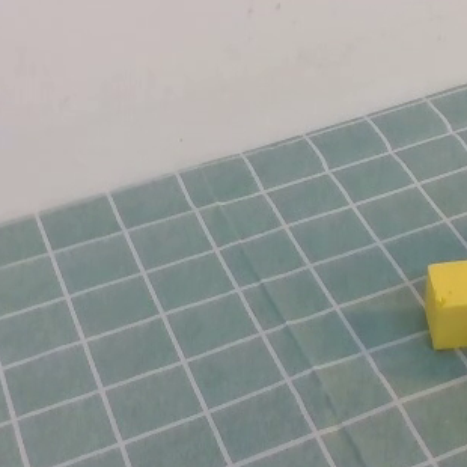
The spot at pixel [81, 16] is 12.1 cm above the table.
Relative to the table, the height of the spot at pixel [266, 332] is 0.0 cm.
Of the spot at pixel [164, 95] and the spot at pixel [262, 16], the spot at pixel [262, 16] is higher.
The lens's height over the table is 39.6 cm.
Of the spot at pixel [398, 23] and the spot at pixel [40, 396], the spot at pixel [40, 396] is lower.
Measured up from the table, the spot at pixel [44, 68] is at 9.5 cm.
